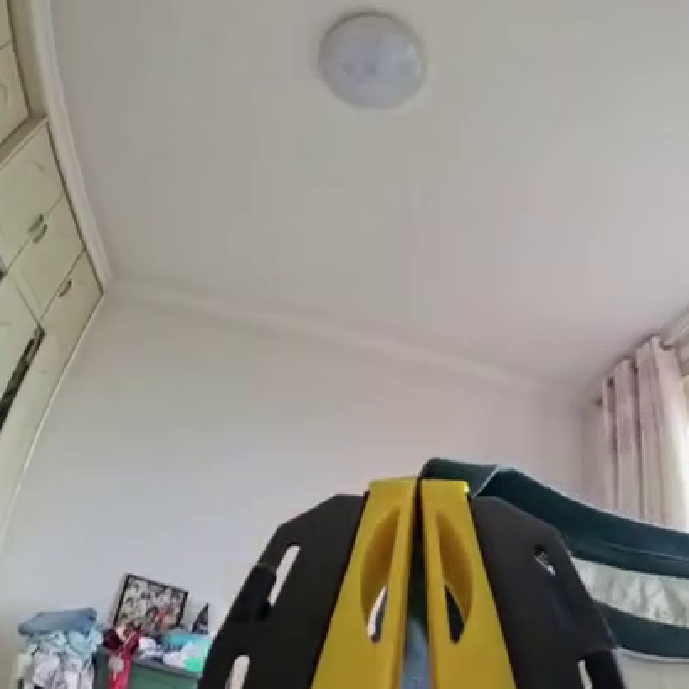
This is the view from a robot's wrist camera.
**Question:** i need the depth for the spot at pixel (555, 140)
(1) 14 ft (2) 6 ft
**Answer:** (2) 6 ft

**Question:** Out of the spot at pixel (516, 348) and the spot at pixel (669, 254), which is closer in?
(1) the spot at pixel (669, 254) (2) the spot at pixel (516, 348)
**Answer:** (1) the spot at pixel (669, 254)

**Question:** At what distance from the camera does the spot at pixel (328, 442) appear?
(1) 5 ft (2) 1 ft (3) 9 ft (4) 2 ft
**Answer:** (3) 9 ft

**Question:** how far away is the spot at pixel (669, 254) from the spot at pixel (328, 442)
(1) 11 ft (2) 18 ft (3) 7 ft (4) 28 ft
**Answer:** (3) 7 ft

**Question:** What's the camera's distance to the spot at pixel (182, 459)?
(1) 9 ft (2) 14 ft
**Answer:** (1) 9 ft

